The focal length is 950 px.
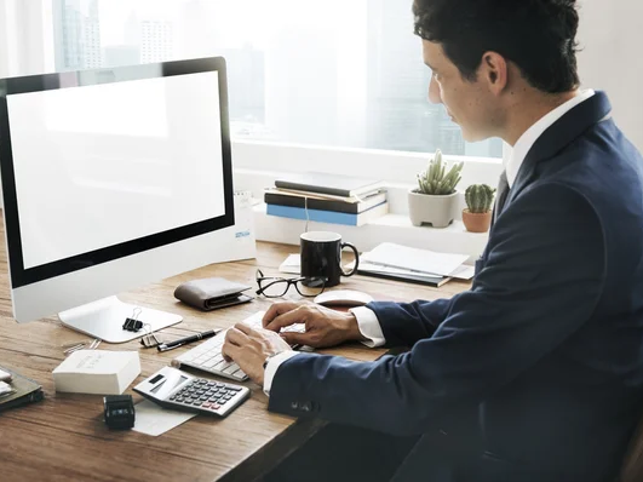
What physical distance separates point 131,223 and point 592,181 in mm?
941

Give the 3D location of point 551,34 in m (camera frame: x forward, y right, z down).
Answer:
(1.45, 0.35, -0.31)

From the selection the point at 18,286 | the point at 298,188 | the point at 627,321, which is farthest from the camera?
the point at 298,188

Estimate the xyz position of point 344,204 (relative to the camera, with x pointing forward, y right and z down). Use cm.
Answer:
(245, 6, -10)

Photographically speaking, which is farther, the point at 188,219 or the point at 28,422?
the point at 188,219

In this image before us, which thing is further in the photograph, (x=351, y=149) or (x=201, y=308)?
(x=351, y=149)

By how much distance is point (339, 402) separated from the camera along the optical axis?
1.47 meters

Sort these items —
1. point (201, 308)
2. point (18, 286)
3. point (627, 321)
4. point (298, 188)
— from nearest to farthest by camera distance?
1. point (627, 321)
2. point (18, 286)
3. point (201, 308)
4. point (298, 188)

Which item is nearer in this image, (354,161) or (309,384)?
(309,384)

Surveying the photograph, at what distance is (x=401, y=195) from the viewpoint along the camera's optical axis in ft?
8.57

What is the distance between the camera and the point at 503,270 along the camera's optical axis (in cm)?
136

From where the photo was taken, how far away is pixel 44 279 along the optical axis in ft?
5.64

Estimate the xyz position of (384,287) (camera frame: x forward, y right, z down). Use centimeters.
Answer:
(218, 14, 11)

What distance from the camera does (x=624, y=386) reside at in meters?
1.39

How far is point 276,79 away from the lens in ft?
9.29

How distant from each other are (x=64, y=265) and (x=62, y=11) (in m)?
1.58

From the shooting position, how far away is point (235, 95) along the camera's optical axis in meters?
2.90

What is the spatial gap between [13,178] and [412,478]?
88cm

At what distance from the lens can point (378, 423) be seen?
1447mm

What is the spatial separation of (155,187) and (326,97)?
96 cm

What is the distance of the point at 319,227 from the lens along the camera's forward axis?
2.53 metres

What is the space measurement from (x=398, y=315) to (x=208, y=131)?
0.59 metres

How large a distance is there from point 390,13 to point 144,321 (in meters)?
1.21
